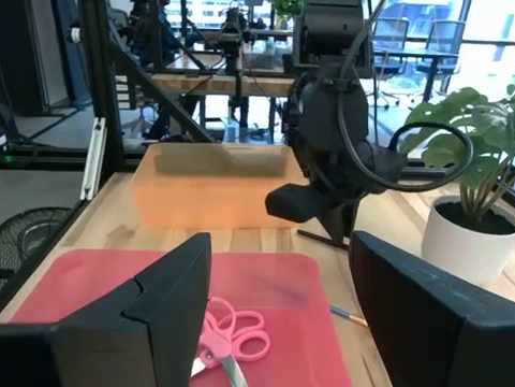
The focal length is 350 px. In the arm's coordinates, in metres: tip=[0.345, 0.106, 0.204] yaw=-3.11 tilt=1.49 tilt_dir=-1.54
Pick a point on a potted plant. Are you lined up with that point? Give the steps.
Potted plant: pixel (498, 141)
Going straight down, the gripper lands: below the picture
Offset right in the picture ≈ 0.215 m
Offset up in the picture ≈ 0.221 m
Picture right, in the arm's axes = (cos(yaw), sin(yaw)) = (cos(-3.11), sin(-3.11)) = (-1.000, -0.032)
Picture up, in the arm's axes = (-sin(yaw), cos(yaw)) = (0.032, -1.000)
Move = offset right * picture right + offset up * picture up = 0.215 * (-1.000, -0.032) + 0.221 * (0.032, -1.000) = (-0.208, -0.228) m
Goal = tip + move = (0.345, 0.106) + (-0.208, -0.228) = (0.137, -0.122) m
Length of the move = sqrt((-0.208)^2 + (-0.228)^2) = 0.309 m
Lined up (within 0.02 m)? 0.309 >= 0.02, so no
